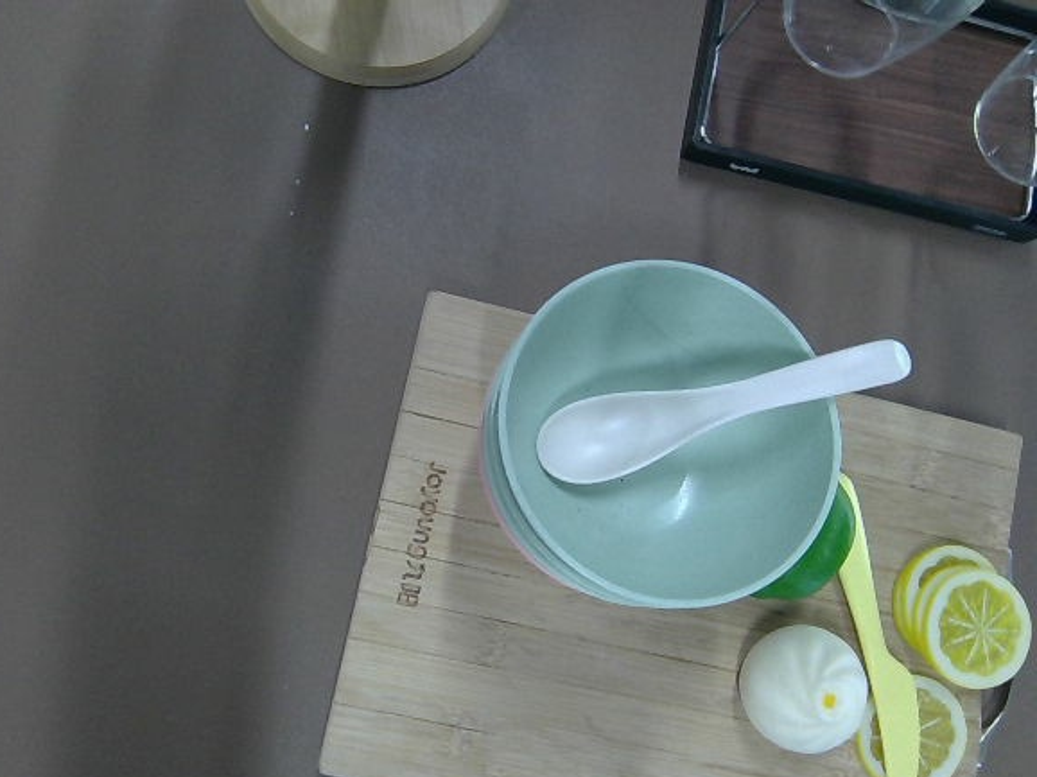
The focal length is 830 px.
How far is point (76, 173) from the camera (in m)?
0.415
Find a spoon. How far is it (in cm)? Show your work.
Position in the image: (671, 431)
Endpoints: (538, 451), (905, 378)
Size in the image = √((905 - 538)² + (451 - 378)²) = 374 px
Real size ≈ 14.7 cm
Depth = focal length · real size / size in the image = 830 · 14.7 / 374 = 32.6 cm
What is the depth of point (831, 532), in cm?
38.0
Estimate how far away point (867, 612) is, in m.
0.422
